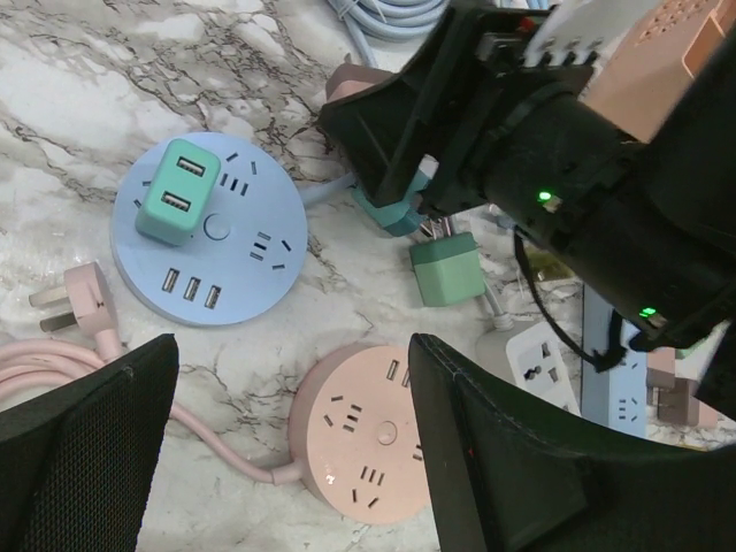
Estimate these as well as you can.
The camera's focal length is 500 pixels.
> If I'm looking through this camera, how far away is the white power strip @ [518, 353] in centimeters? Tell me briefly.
Depth: 35.1 centimeters.
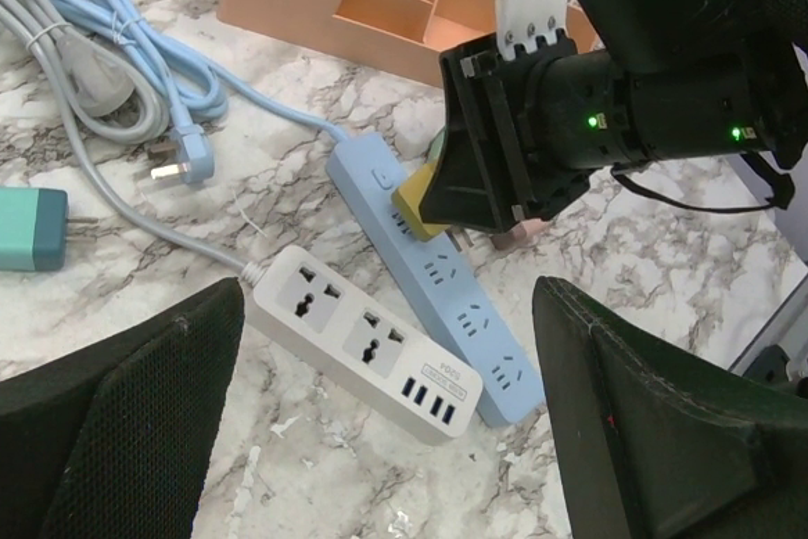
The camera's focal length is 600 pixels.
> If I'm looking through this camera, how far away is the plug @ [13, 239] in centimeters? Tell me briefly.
Depth: 31.0 centimeters.
